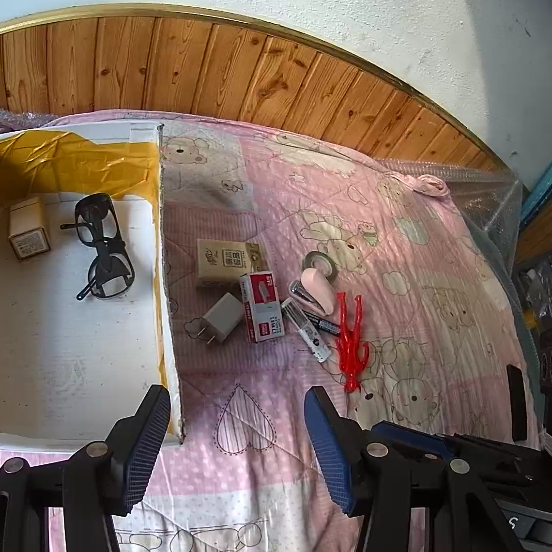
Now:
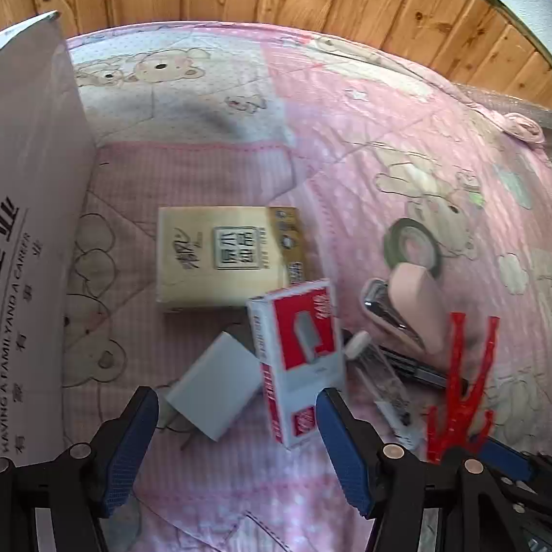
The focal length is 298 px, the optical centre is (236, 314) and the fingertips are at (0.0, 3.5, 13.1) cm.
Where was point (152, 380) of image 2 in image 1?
[192, 315]
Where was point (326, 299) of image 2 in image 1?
[271, 278]
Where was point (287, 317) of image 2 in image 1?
[255, 283]
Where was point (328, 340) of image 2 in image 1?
[272, 295]
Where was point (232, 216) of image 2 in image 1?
[229, 245]
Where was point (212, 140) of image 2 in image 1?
[215, 207]
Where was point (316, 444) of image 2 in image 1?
[270, 348]
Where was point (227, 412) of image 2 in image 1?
[228, 328]
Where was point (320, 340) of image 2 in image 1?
[269, 294]
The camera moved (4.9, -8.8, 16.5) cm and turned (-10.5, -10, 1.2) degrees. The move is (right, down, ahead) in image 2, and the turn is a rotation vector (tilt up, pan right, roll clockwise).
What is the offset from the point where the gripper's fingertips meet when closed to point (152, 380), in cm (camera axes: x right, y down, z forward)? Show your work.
Match in image 1: (192, 315)
Lens distortion: small
Without the rotation = (192, 315) rotated by (10.5, 10, -1.2) degrees = (244, 260)
Disparity in y = 260 - 380 = -120 px
Pixels from centre = 260 - 314 = -54 px
Depth = (focal length × move down - pixels from centre × move ahead) / disparity = (298 × (-8.8) - (-54) × 16.5) / (-120) = (-2622.4 - (-891)) / (-120) = -1731.4 / (-120) = 14.4 cm
Right of the camera ≈ -4.2 cm
Down from the camera ≈ 3.3 cm
From the fingertips = (right, down, depth) - fingertips = (-4.2, 3.3, 14.4) - (0.0, 3.5, 13.1) = (-4.2, -0.2, 1.3) cm
Between the fingers? maybe
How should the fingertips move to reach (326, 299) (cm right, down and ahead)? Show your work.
Match in image 1: (271, 278)
Lens distortion: small
Without the rotation = (271, 278) rotated by (10.5, 10, -1.2) degrees = (327, 217)
Disparity in y = 217 - 299 = -82 px
Pixels from centre = 217 - 314 = -97 px
Depth = (focal length × move down - pixels from centre × move ahead) / disparity = (298 × (-8.8) - (-97) × 16.5) / (-82) = (-2622.4 - (-1600.5)) / (-82) = -1021.9 / (-82) = 12.5 cm
Right of the camera ≈ 3.9 cm
Down from the camera ≈ -0.6 cm
From the fingertips = (right, down, depth) - fingertips = (3.9, -0.6, 12.5) - (0.0, 3.5, 13.1) = (3.9, -4.1, -0.6) cm
Between the fingers? no
